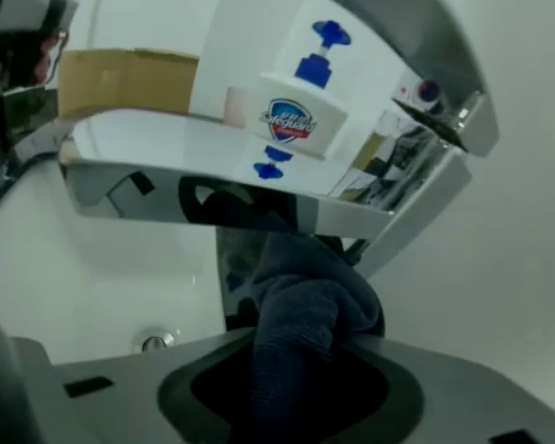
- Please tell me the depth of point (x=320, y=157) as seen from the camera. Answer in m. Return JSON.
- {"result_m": 0.172}
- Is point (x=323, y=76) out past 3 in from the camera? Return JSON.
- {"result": true}
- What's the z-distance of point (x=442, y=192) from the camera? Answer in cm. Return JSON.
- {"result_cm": 6.3}
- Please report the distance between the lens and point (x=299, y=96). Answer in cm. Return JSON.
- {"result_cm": 13.6}
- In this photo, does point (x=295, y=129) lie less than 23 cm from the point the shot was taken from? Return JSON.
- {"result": true}
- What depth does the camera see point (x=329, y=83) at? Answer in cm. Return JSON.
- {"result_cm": 14.3}
